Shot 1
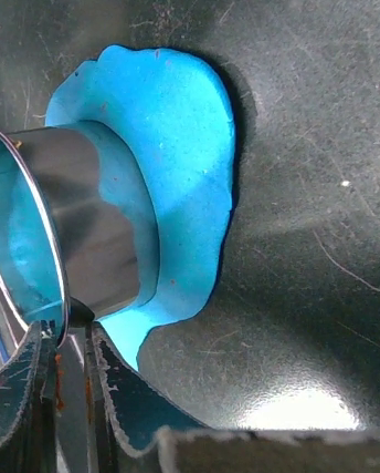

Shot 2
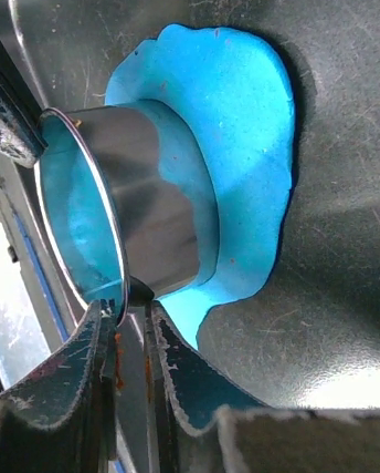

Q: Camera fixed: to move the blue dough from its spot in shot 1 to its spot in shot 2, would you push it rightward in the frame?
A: Yes.
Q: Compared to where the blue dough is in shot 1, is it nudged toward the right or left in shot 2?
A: Right.
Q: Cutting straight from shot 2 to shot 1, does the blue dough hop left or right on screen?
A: Left.
